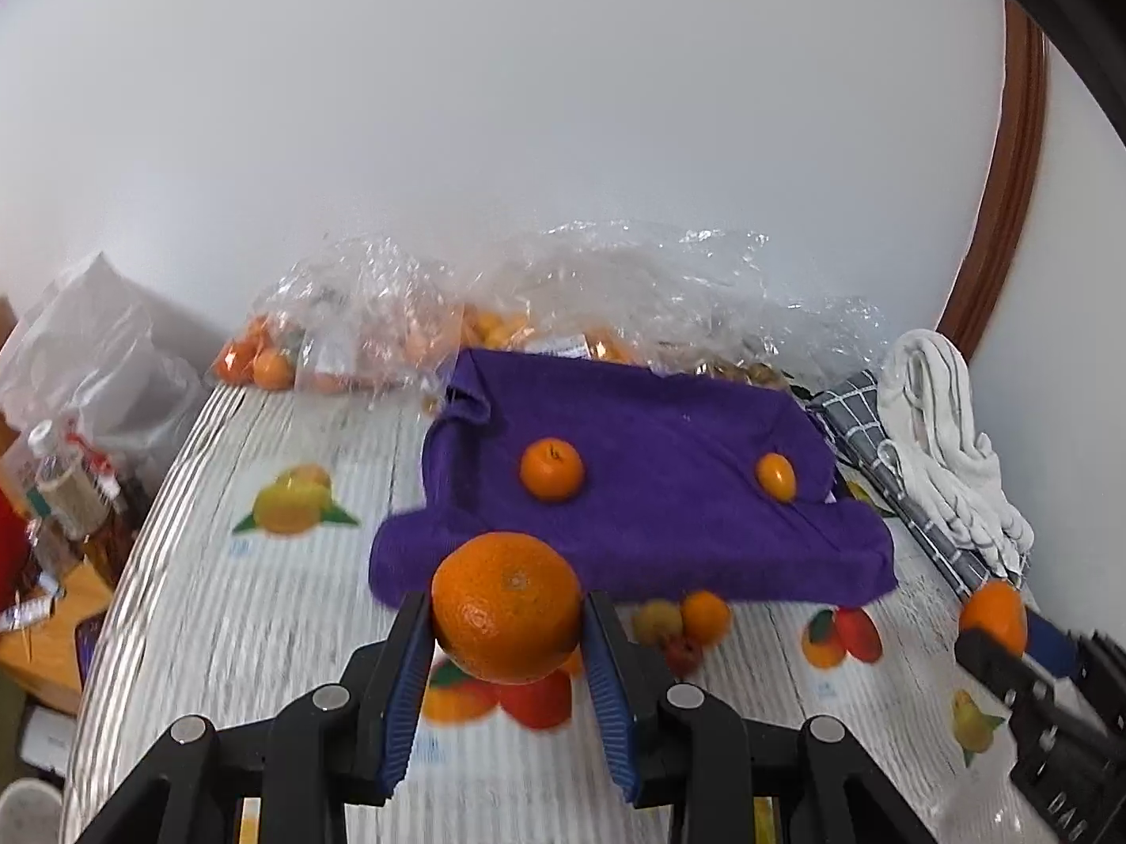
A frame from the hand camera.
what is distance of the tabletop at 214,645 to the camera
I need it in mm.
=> 227
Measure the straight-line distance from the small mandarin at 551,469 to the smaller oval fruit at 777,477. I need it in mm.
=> 192
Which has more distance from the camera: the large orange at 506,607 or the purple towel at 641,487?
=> purple towel
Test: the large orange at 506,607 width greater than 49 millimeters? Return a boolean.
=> false
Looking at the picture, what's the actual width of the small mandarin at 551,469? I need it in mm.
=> 43
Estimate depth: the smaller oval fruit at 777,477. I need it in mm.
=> 347
